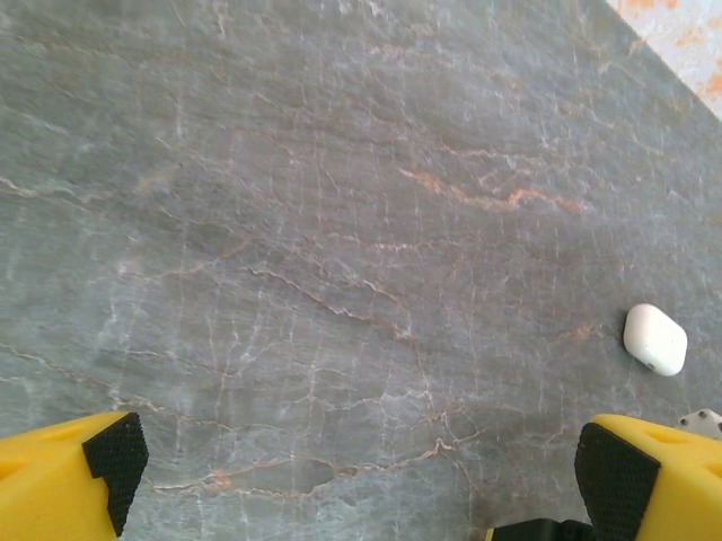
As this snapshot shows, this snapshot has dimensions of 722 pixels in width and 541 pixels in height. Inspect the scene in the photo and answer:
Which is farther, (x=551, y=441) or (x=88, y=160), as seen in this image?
(x=551, y=441)

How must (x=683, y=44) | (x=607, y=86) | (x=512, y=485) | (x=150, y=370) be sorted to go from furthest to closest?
(x=683, y=44), (x=607, y=86), (x=512, y=485), (x=150, y=370)

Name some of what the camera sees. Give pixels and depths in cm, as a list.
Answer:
- white case [656,338]: 33.9 cm

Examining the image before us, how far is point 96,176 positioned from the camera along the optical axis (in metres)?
0.202

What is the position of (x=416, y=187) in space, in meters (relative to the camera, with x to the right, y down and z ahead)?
(0.039, -0.054, 0.286)

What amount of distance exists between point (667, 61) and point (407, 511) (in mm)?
525

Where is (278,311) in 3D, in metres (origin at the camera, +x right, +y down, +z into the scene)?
(-0.040, 0.021, 0.229)

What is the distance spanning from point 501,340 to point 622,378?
0.127 meters

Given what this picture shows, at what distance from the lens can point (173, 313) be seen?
0.206m

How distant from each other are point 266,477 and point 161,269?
0.111 metres

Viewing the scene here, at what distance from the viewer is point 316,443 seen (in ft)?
0.739

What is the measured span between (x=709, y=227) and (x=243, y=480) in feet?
1.648

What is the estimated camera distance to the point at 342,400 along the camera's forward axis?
23.6cm

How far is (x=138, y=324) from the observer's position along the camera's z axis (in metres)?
0.199

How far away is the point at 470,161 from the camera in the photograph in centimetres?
31.2

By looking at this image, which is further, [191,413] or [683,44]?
[683,44]

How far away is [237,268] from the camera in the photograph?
224mm

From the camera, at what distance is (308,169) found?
0.253 m
